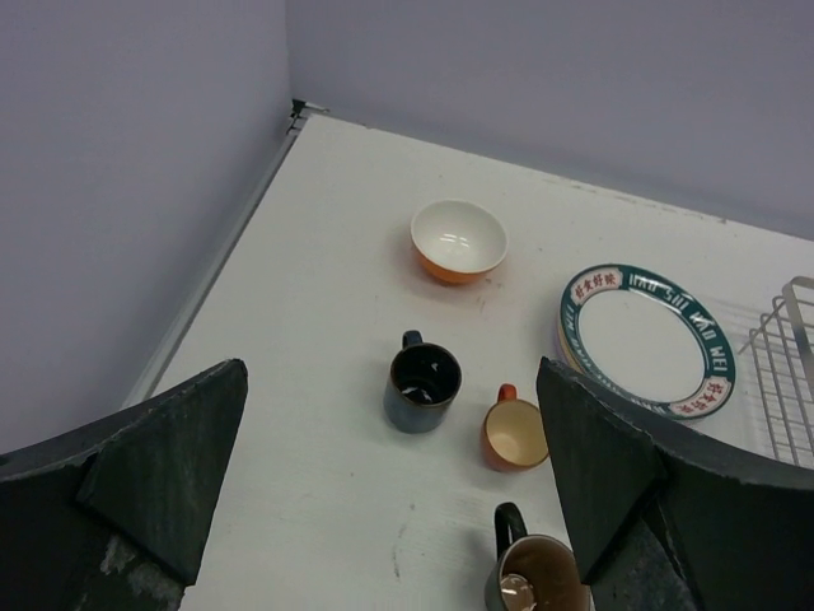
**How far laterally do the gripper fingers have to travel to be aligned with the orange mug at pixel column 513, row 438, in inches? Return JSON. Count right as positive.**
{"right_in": 3.9}

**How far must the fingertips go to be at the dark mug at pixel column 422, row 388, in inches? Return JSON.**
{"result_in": 13.5}

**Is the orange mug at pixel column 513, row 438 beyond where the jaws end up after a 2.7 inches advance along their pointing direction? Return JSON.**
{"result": true}

